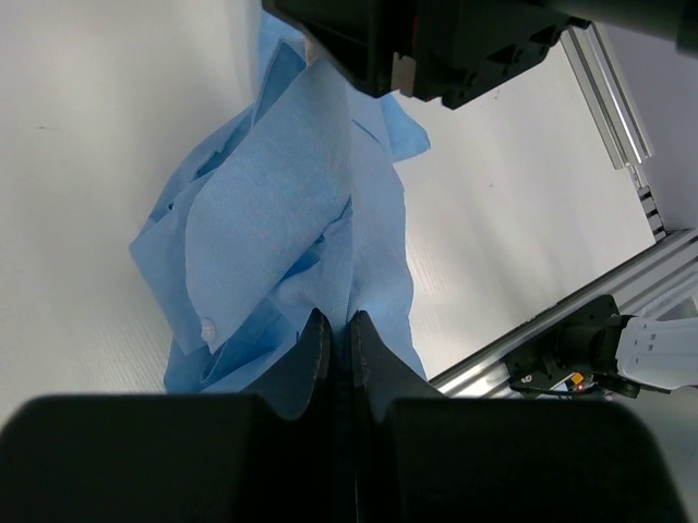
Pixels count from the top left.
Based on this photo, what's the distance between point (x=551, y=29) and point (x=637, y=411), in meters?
approx. 0.686 m
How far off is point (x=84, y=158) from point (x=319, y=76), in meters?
approx. 0.374 m
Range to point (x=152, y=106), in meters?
approx. 0.450 m
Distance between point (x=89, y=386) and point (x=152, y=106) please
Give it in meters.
approx. 0.296 m
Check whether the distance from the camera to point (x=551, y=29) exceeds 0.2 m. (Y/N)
N
